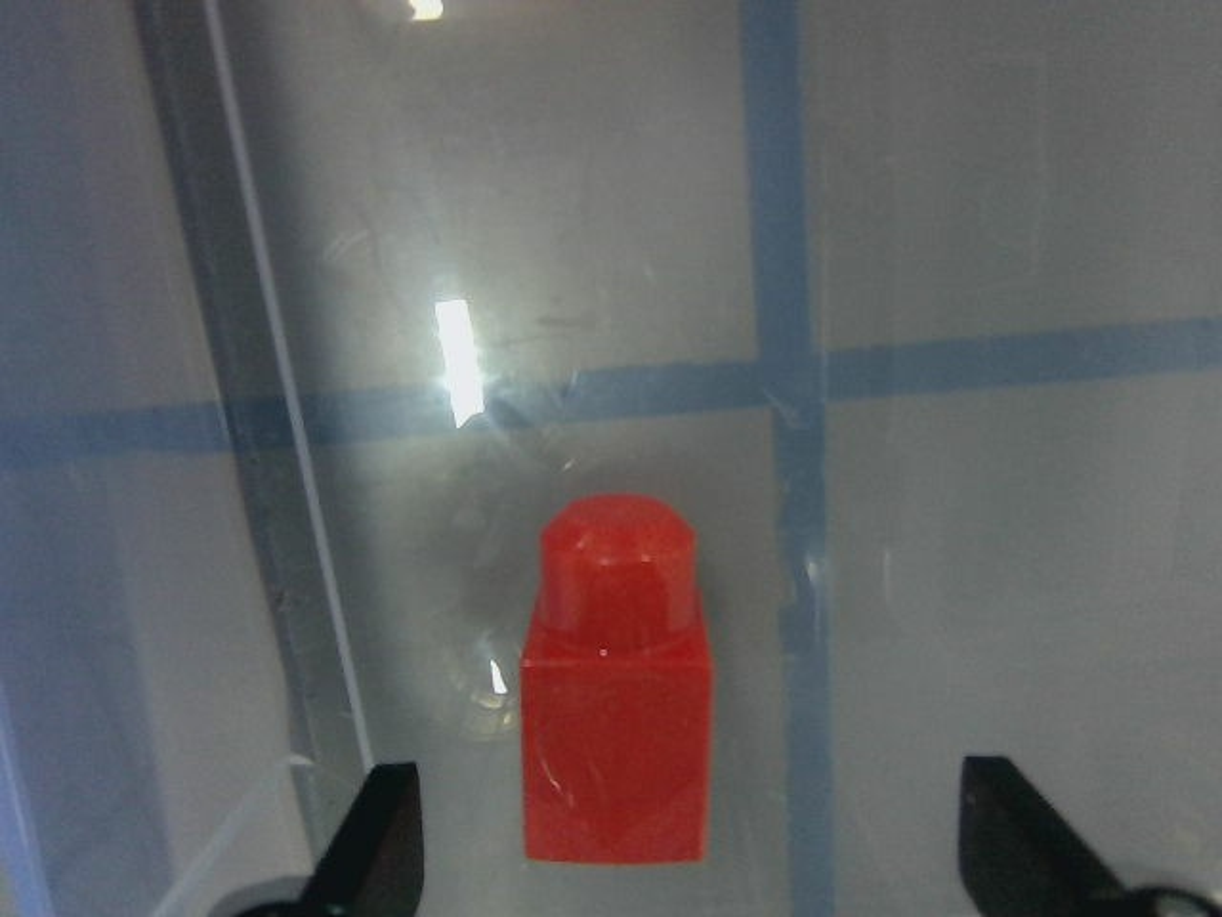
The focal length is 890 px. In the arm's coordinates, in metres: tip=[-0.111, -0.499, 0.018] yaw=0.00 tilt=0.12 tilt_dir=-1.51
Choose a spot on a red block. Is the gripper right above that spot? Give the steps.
Red block: pixel (615, 700)
Where the gripper would land: (684, 779)
Error right in the picture ≈ -0.012 m
Error up in the picture ≈ 0.024 m
Picture right, in the arm's axes = (cos(yaw), sin(yaw)) = (cos(0.00), sin(0.00)) = (1.000, 0.000)
Picture up, in the arm's axes = (-sin(yaw), cos(yaw)) = (0.000, 1.000)
Move = error right × picture right + error up × picture up = -0.012 × (1.000, 0.000) + 0.024 × (0.000, 1.000) = (-0.012, 0.024) m
Goal = tip + move = (-0.111, -0.499) + (-0.012, 0.024) = (-0.123, -0.475) m
Distance to move = √((-0.012)² + 0.024²) = 0.027 m
Lined up (within 0.02 m)? 0.027 ≥ 0.02, so no
